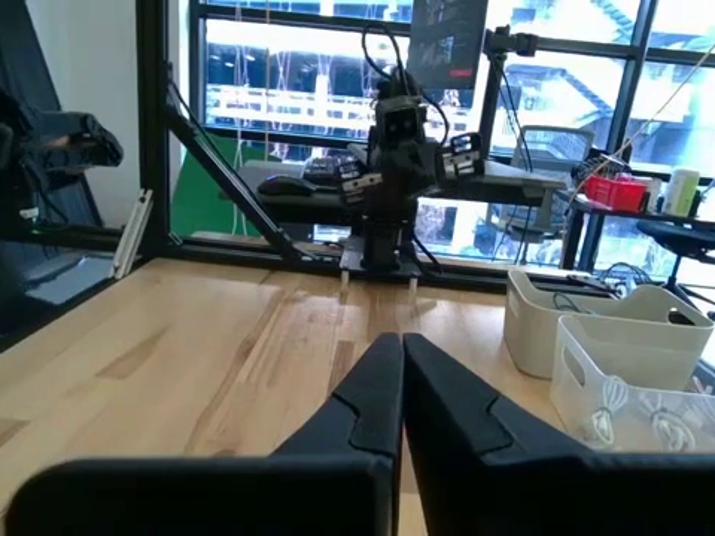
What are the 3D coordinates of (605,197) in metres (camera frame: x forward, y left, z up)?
(2.287, -1.185, 0.337)

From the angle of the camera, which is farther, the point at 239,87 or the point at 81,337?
the point at 239,87

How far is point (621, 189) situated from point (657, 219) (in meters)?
0.224

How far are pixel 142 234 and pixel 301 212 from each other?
371 millimetres

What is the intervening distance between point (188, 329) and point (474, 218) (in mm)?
2868

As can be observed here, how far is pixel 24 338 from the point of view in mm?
488

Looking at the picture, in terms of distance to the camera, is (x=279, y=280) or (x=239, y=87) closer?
(x=279, y=280)

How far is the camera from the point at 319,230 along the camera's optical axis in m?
1.038

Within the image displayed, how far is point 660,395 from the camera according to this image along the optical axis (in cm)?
34.5

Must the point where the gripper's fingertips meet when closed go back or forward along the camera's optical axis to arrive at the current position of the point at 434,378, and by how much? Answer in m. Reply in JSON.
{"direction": "back", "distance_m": 0.029}

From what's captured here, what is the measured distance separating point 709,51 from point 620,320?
3.695m

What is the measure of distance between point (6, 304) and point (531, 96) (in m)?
3.506

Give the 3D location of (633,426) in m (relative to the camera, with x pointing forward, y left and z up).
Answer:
(0.357, -0.207, -0.119)

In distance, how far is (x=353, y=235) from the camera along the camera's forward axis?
899 millimetres

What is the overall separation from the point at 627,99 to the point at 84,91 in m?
3.432

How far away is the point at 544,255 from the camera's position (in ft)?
10.149

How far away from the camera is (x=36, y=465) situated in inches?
12.85

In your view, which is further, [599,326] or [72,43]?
[72,43]

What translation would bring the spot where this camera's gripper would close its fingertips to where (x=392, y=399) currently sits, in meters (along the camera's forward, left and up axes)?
(-0.037, 0.006, -0.001)

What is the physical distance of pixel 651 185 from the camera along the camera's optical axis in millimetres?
2242

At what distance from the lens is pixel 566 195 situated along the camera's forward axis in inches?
101.66

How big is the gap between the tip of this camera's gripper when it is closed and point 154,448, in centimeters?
31.4

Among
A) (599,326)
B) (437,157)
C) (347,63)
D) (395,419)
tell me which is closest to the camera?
(395,419)

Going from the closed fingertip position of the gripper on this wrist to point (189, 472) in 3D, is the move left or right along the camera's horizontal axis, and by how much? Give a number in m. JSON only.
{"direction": "left", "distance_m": 0.024}

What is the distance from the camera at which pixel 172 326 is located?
0.544 m

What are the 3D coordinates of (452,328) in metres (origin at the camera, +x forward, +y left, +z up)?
(0.620, -0.122, -0.078)

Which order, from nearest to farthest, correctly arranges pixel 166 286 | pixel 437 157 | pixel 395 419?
1. pixel 395 419
2. pixel 437 157
3. pixel 166 286
